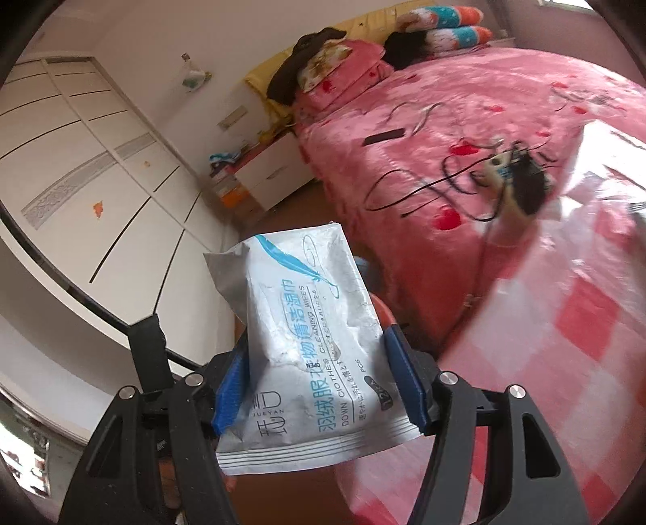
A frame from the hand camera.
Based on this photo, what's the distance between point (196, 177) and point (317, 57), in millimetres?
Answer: 1374 mm.
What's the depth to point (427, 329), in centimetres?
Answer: 34.4 cm.
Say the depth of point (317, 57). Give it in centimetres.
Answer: 108.2 cm.
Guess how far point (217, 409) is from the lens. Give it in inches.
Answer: 2.5 in.
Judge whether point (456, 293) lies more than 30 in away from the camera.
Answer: No.
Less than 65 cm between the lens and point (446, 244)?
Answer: Yes.
